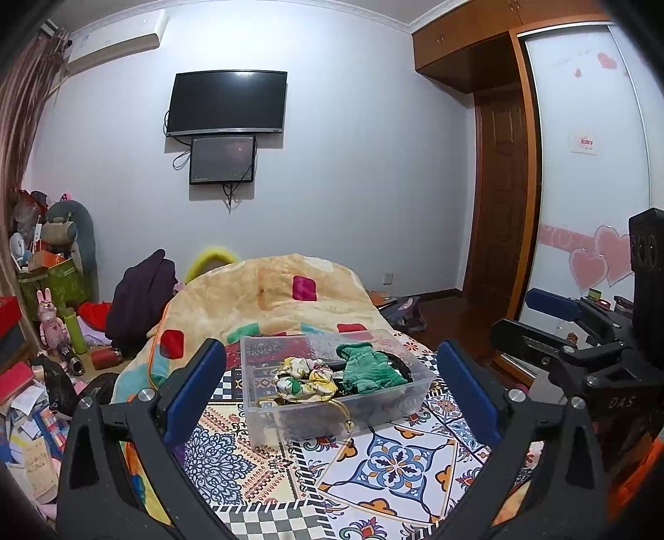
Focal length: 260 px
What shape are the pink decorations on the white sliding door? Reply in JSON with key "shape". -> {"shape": "heart"}
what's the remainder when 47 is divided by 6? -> The remainder is 5, since 6 times 7 is 42.
distance camera point column 210, row 252
Report lengths in centimetres. Round it. -> approx. 148 cm
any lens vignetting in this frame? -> Yes, the corners of the image are dark and rounded off.
Measure how much further back point column 423, row 144 is relative to the patterned bedspread at column 394, row 465. Report lengths in centimetres. Round it. -> approx. 157 cm
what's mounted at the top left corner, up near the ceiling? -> a white air conditioner
With point column 191, row 149 as zero, what's the depth of point column 513, row 187, in centimetres? Round it. -> approx. 41 cm
In terms of distance from the camera, by what margin does point column 545, row 187 exceed the point at column 304, row 379, in centimetres? Round it. -> approx. 64 cm
